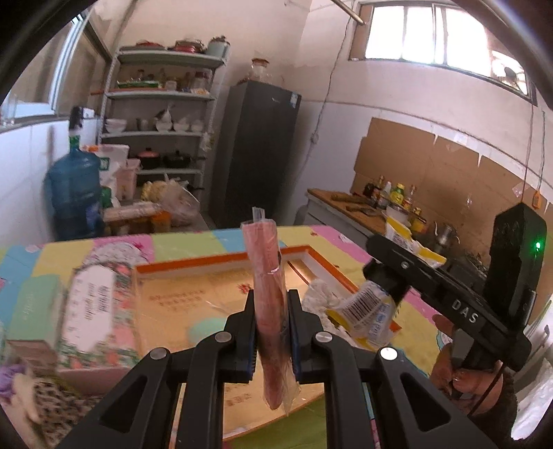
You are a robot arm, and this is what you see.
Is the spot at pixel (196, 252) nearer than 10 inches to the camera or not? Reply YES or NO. NO
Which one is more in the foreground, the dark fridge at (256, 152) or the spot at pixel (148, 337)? spot at pixel (148, 337)
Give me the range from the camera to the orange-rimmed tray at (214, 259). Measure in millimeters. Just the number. 300
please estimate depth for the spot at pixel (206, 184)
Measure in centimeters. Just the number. 210.4
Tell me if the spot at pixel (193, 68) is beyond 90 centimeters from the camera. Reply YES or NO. YES
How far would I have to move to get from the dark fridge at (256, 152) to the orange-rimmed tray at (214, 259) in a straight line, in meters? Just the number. 1.680
